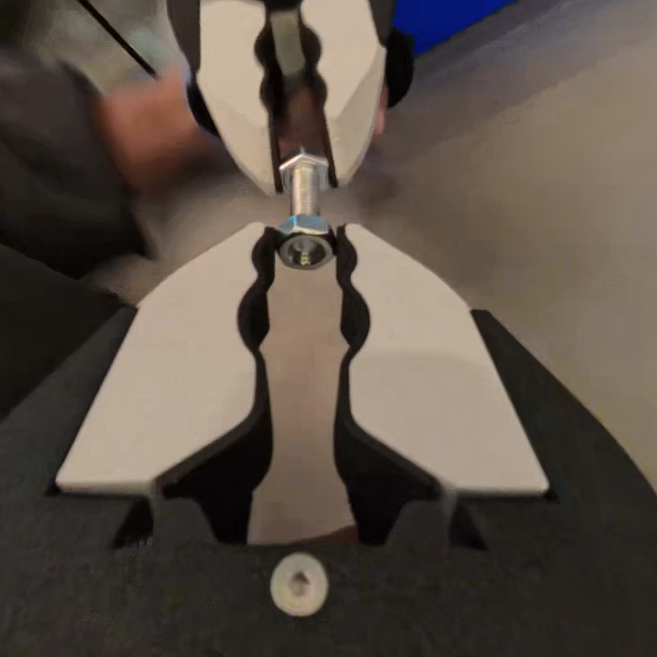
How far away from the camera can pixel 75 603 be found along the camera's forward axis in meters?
0.051

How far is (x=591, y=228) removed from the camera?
24.2 centimetres

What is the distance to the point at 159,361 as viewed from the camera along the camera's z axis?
82mm

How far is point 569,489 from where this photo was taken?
0.223ft

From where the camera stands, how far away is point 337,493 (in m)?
0.260

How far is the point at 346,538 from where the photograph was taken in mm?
251

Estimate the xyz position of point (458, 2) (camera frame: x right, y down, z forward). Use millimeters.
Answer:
(91, -230, 299)

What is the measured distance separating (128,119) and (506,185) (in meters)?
0.305

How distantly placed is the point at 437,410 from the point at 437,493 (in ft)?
0.044

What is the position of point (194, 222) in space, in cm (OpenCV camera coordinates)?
(-11.8, -9.6, 39.1)

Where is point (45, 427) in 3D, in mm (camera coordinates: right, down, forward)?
(-43, 14, 70)

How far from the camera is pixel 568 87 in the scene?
272 mm

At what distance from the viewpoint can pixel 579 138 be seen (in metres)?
0.260

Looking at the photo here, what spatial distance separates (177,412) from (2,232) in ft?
1.238

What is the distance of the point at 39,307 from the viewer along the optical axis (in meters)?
0.351
